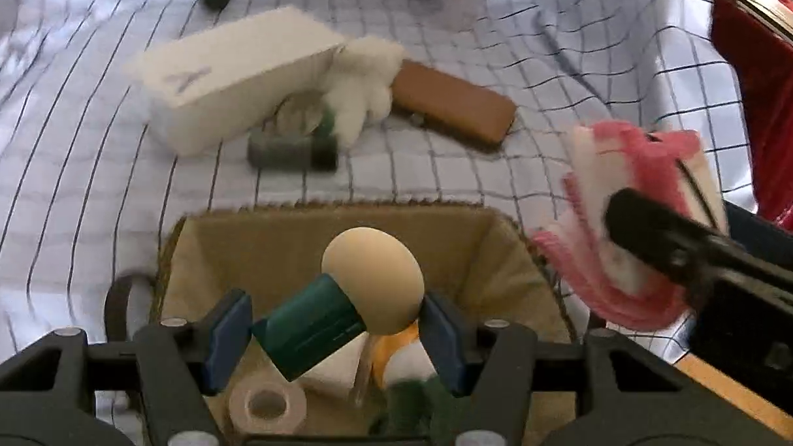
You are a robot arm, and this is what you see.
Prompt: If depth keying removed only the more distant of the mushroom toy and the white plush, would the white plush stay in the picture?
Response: no

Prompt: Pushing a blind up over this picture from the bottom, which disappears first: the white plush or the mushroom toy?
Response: the mushroom toy

